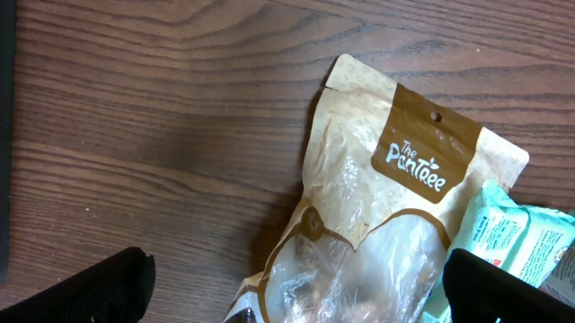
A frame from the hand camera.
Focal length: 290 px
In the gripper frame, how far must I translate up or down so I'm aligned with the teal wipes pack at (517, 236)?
down: 5.0 centimetres
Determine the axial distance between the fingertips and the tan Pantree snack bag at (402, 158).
approximately 9.4 centimetres
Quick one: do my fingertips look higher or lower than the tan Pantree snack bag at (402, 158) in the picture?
lower
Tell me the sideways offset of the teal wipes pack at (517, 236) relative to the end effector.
right: 14.5 centimetres
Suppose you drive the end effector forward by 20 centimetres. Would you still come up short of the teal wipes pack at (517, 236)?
no
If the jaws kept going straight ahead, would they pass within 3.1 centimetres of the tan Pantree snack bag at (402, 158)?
no
